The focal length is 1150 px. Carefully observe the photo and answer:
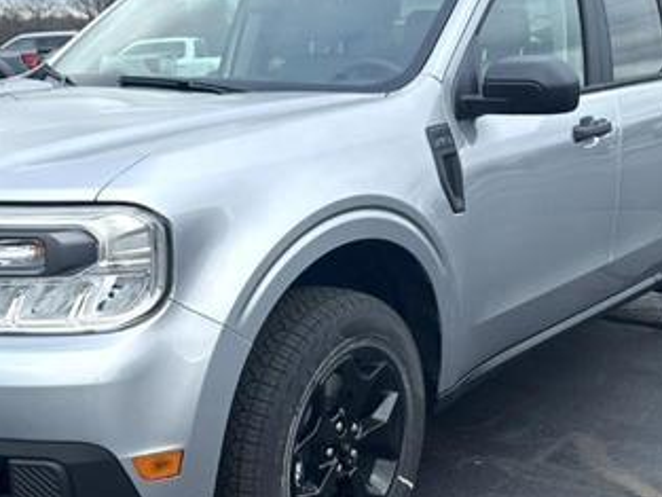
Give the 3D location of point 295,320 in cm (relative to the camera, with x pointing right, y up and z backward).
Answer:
(-9, -18, -291)

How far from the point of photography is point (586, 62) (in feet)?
14.7

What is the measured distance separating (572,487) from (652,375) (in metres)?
1.50

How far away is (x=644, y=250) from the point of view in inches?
191

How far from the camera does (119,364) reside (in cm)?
241

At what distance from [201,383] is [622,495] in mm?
1961

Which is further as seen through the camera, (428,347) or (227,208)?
(428,347)

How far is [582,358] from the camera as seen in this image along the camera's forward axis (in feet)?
18.4

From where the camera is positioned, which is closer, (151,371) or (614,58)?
(151,371)

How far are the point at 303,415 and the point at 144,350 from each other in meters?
0.61

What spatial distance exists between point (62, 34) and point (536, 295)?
23.2 metres

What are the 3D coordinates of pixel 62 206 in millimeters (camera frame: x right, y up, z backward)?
(-584, 92, -2473)

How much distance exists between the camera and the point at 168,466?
2515 millimetres

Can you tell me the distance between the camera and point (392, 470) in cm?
331

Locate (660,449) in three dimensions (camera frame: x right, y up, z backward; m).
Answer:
(1.23, -0.75, -4.41)

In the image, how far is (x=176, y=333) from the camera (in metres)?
2.51

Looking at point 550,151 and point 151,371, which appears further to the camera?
point 550,151

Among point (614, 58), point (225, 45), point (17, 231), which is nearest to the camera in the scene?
point (17, 231)

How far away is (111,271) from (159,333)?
0.17 metres

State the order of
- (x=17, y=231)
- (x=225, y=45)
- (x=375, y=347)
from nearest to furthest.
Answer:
(x=17, y=231)
(x=375, y=347)
(x=225, y=45)

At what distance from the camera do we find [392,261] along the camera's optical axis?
131 inches

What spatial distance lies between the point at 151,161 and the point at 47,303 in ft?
1.32

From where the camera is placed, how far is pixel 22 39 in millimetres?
25396
